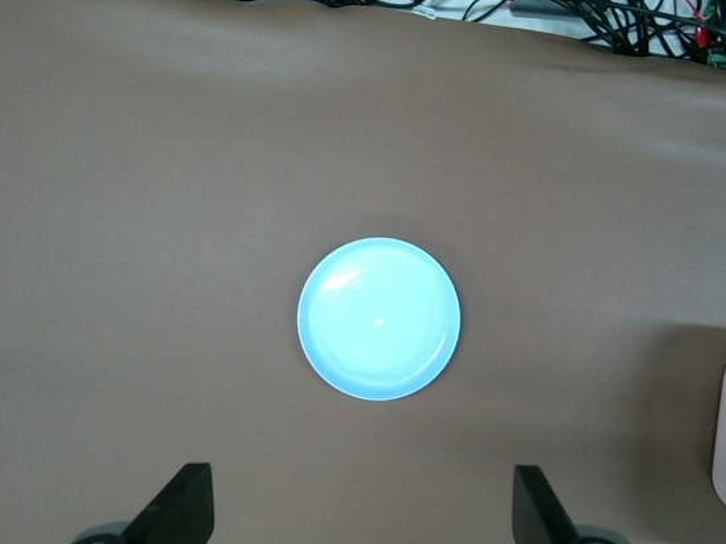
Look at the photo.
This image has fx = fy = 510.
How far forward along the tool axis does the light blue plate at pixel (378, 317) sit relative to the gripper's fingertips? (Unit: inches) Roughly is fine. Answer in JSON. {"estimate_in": 17}
